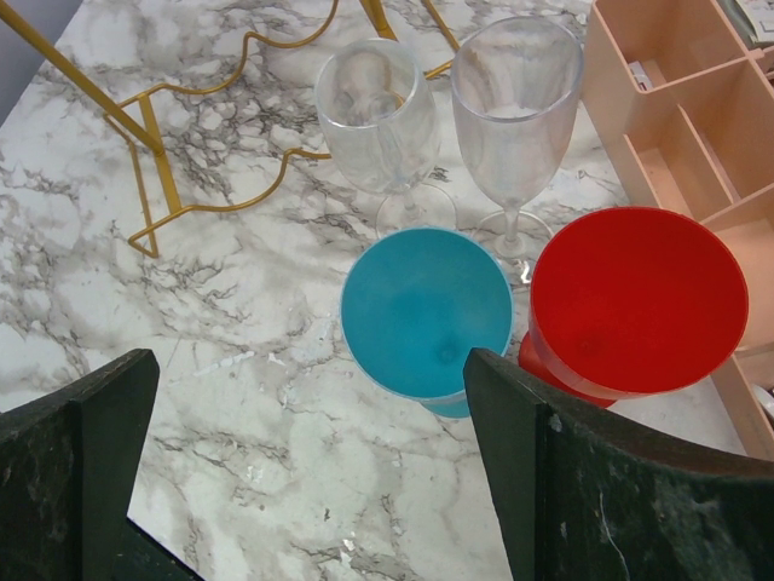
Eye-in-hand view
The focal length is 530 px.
From the camera's perspective, is 'to the left of the blue cup seen at [425, 293]' a wrong description of where the red cup seen at [639, 291] is? Return JSON. Answer: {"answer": "yes"}
Suppose a detector swapped the horizontal pixel positions of the red cup seen at [639, 291] and the blue cup seen at [425, 293], with x growing rightward. Would the x-value it gives the blue cup seen at [425, 293] be too small or too large? Return JSON. Answer: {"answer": "too large"}
